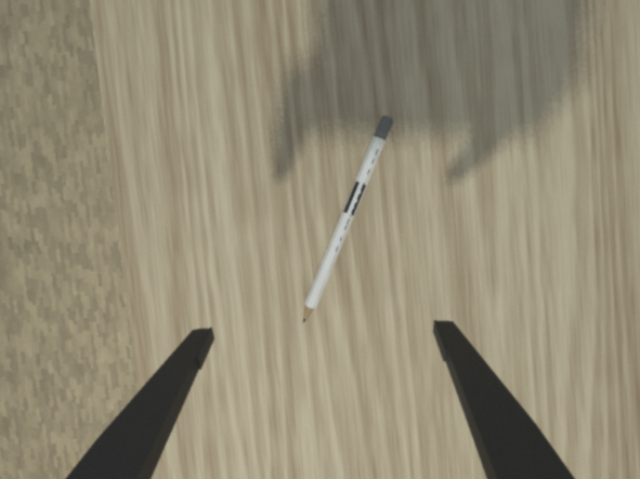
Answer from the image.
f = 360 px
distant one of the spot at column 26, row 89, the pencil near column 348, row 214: The spot at column 26, row 89.
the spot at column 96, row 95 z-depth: 116 centimeters.
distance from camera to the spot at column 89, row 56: 116 centimeters.
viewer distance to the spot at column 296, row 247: 25 centimeters.
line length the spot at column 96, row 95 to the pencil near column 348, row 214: 124 centimeters.
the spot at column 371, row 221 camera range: 24 centimeters.
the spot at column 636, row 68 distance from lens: 22 centimeters.
